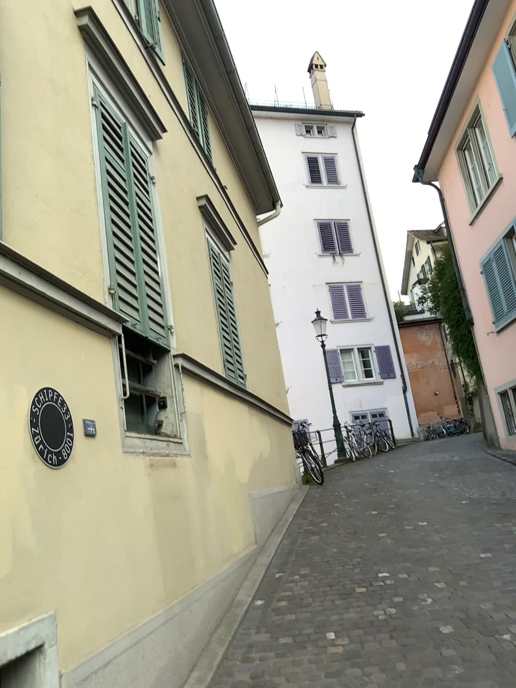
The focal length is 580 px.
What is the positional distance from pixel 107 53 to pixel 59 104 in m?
1.16

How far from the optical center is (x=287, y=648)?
3.59 m

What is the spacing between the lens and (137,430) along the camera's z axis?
3707 millimetres

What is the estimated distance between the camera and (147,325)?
4051 millimetres

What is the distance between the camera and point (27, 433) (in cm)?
227

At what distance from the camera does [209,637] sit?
3715mm

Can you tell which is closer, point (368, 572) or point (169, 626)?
point (169, 626)

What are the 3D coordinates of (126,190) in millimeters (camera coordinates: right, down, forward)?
(-924, -1053, 4012)

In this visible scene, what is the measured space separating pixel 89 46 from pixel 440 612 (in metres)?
4.37

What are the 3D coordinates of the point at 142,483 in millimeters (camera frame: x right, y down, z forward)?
(-661, 804, 3268)

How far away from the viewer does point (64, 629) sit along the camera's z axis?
2234mm

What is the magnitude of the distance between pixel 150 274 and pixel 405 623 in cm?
296

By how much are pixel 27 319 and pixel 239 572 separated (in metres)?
3.22

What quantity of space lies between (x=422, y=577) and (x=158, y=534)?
2321mm

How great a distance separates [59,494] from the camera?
2398 millimetres

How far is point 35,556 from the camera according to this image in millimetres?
2160

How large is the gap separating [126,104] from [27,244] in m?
2.24

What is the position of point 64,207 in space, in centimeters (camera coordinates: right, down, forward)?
(-101, -70, 300)

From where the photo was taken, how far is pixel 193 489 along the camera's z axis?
4.16m
